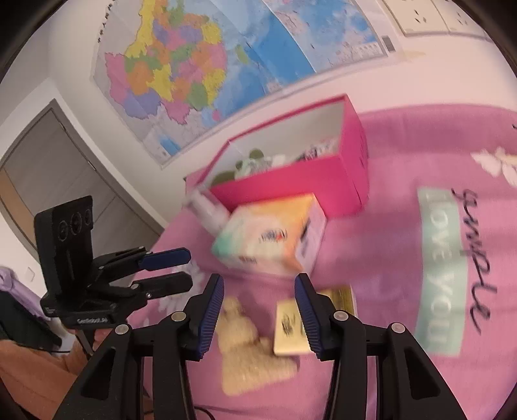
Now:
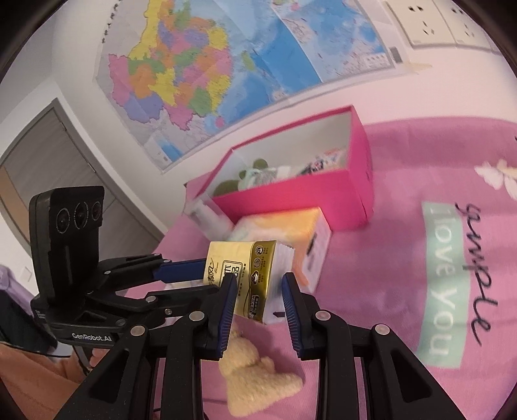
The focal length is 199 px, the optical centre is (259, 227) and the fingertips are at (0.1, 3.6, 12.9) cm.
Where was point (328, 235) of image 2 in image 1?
[323, 222]
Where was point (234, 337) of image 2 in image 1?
[235, 315]
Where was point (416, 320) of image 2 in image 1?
[413, 306]
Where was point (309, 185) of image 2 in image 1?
[303, 172]
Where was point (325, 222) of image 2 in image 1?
[319, 209]
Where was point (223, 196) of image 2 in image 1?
[220, 186]
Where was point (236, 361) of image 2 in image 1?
[234, 339]
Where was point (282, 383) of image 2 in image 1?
[276, 365]
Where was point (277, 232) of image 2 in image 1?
[271, 218]
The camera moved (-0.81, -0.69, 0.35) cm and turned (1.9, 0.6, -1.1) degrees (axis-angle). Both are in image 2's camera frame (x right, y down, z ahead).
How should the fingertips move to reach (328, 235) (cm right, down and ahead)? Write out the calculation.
Same point in image 1: (323, 222)
Lens distortion: small
With the camera's turn undone = (323, 222) rotated by (-1.9, -0.6, 1.1) degrees = (321, 230)
Shift in x = 321 − 328 = -7 px, too small to triangulate
Depth ≈ 23.4 cm
Right of the camera ≈ 8.4 cm
Down from the camera ≈ 1.0 cm
Offset = (right, down, depth) − fingertips = (8.4, 1.0, 23.4) − (0.1, 3.6, 12.9) = (8.3, -2.6, 10.5) cm
Is that point where the fingertips would close? no
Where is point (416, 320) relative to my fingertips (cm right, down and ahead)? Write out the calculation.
Same point in image 1: (413, 306)
Lens distortion: too large to triangulate
Depth ≈ 11.6 cm
Right of the camera ≈ 13.4 cm
Down from the camera ≈ 7.9 cm
Offset = (right, down, depth) − fingertips = (13.4, 7.9, 11.6) − (0.1, 3.6, 12.9) = (13.3, 4.3, -1.3) cm
Is that point where the fingertips would close? no
